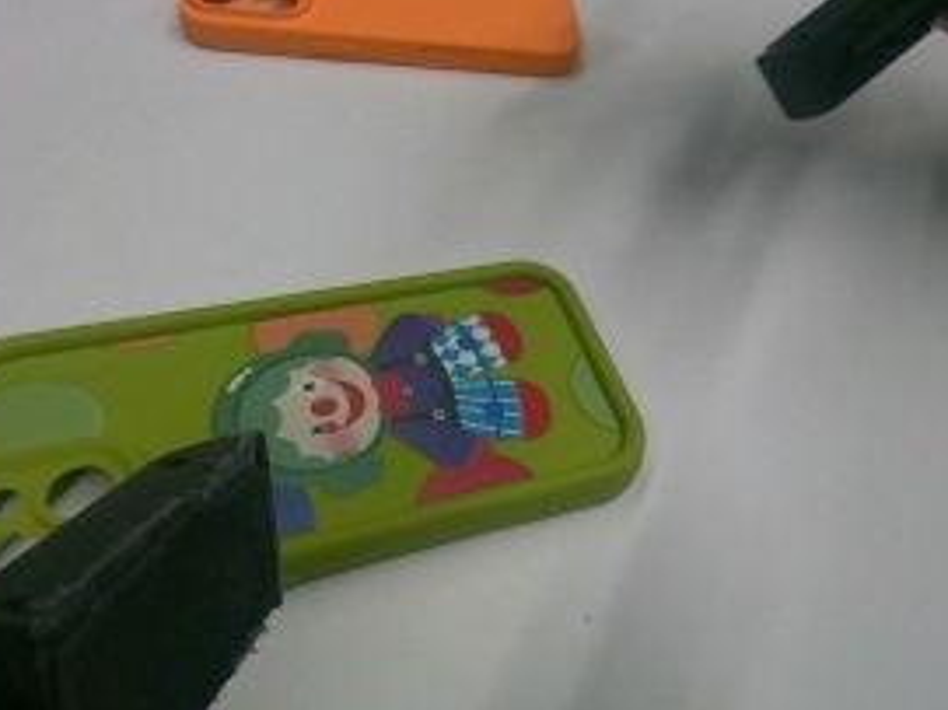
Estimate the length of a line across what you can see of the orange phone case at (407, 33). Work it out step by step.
True span ≈ 14.9 cm
Endpoints: (187, 33), (578, 33)
Span in the image = 578 - 187 = 391 px
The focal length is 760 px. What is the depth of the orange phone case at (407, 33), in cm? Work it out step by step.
Distance = focal length · true span / span in the image = 760 · 14.9 / 391 = 29.0 cm
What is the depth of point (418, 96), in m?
0.28
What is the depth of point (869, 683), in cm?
17.1
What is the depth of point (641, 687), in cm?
16.2
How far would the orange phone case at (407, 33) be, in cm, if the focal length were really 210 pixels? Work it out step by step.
Distance = focal length · true span / span in the image = 210 · 14.9 / 391 = 8.0 cm
